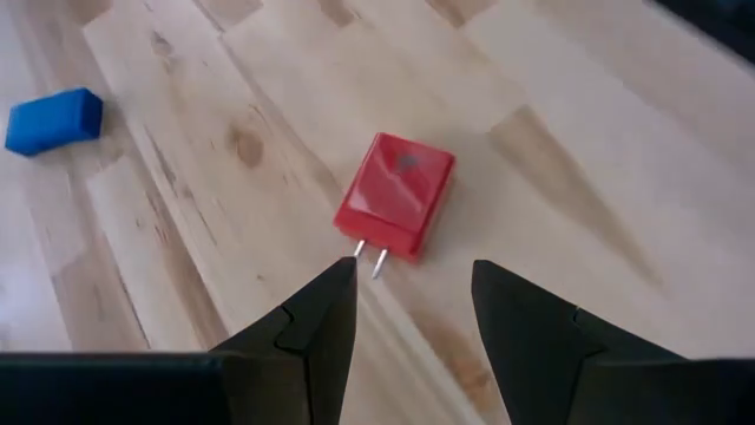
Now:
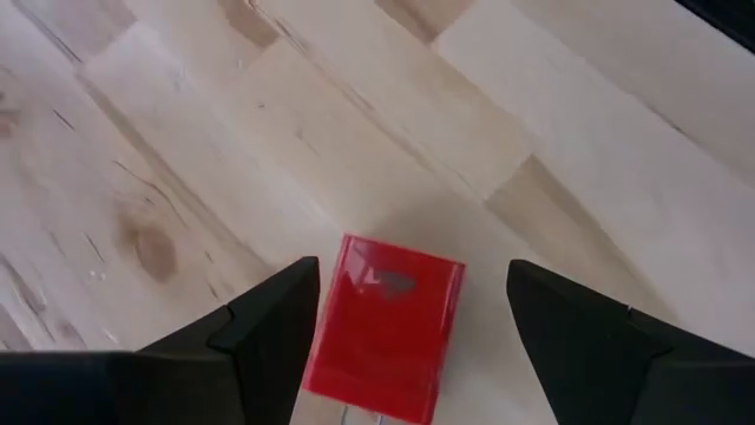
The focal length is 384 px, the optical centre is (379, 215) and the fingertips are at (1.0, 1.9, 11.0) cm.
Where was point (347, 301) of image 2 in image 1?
[371, 171]
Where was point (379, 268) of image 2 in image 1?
[396, 153]
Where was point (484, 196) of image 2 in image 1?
[486, 128]
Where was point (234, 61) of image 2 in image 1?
[321, 34]
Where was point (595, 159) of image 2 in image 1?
[574, 112]
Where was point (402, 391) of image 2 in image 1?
[400, 232]
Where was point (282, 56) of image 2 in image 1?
[354, 32]
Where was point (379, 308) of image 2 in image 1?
[391, 177]
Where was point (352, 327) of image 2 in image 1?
[371, 187]
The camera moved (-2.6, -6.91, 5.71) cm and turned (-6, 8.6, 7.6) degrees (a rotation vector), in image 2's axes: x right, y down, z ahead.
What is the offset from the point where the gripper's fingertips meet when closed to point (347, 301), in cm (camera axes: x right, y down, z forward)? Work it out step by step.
Same point in image 1: (371, 171)
Lens distortion: small
With the camera's turn undone = (371, 171) rotated by (6, -8.6, -7.6) degrees = (303, 134)
Parallax in y = 134 − 301 = -167 px
Pixels from centre = 134 − 215 = -81 px
Depth = (focal length × move down − pixels from centre × move ahead) / parallax = (384 × (-6.91) − (-81) × 5.71) / (-167) = (-2653.44 − (-462.51)) / (-167) = -2190.93 / (-167) = 13.1 cm
Right of the camera = (x − centre x) × depth / focal length = (347 − 379) × 13.1 / 384 = -1.1 cm
Down from the camera = (y − centre y) × depth / focal length = (301 − 215) × 13.1 / 384 = 2.9 cm
Offset = (right, down, depth) − fingertips = (-1.1, 2.9, 13.1) − (1.0, 1.9, 11.0) = (-2.1, 1.0, 2.1) cm
Would the fingertips close on that exact spot? no
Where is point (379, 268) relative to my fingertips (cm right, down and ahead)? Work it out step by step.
Same point in image 1: (396, 153)
Lens distortion: small
With the camera's turn undone = (396, 153) rotated by (6, -8.6, -7.6) degrees = (327, 113)
Parallax in y = 113 − 268 = -155 px
Pixels from centre = 113 − 215 = -102 px
Depth = (focal length × move down − pixels from centre × move ahead) / parallax = (384 × (-6.91) − (-102) × 5.71) / (-155) = (-2653.44 − (-582.42)) / (-155) = -2071.02 / (-155) = 13.4 cm
Right of the camera = (x − centre x) × depth / focal length = (379 − 379) × 13.4 / 384 = 0.0 cm
Down from the camera = (y − centre y) × depth / focal length = (268 − 215) × 13.4 / 384 = 1.8 cm
Offset = (right, down, depth) − fingertips = (0.0, 1.8, 13.4) − (1.0, 1.9, 11.0) = (-1.0, -0.1, 2.4) cm
Would the fingertips close on that exact spot? no
